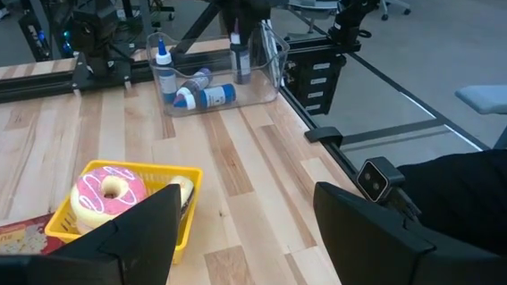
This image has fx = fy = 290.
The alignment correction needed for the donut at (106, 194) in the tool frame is 15.0 cm to the left and 11.6 cm down.
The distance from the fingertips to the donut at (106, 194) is 27.9 cm.
